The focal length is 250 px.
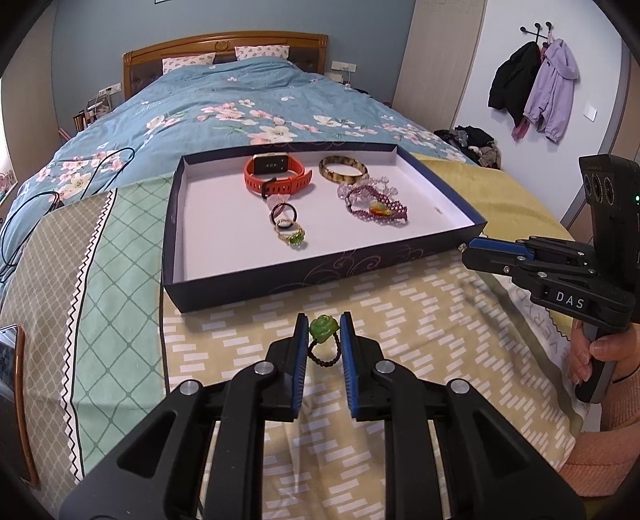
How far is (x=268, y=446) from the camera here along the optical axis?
99 mm

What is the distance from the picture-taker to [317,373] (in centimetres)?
13.4

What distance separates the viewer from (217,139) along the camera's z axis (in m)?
0.437

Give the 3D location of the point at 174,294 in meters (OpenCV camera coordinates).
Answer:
(-0.089, 0.022, 0.128)

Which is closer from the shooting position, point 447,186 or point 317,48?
point 447,186

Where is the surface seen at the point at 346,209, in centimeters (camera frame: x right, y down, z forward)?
(2.4, -4.8, 24.4)

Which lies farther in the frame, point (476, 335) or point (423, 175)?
point (423, 175)

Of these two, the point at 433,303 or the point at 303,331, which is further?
the point at 433,303

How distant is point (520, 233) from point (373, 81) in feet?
8.194

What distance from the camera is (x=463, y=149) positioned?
1340 mm

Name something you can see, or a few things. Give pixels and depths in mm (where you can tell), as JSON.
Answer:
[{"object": "orange watch", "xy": [276, 172]}, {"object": "green rose", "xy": [323, 328], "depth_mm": 123}, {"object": "dark tray", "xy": [280, 280], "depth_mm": 157}]

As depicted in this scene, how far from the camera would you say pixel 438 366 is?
0.144m

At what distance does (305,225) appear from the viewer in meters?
0.220

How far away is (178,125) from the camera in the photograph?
0.477 m

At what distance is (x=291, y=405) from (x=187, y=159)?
0.900 feet

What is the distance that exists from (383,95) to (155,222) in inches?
107.45

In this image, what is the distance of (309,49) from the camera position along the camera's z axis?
153.8cm

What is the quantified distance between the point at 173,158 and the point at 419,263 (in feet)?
1.504
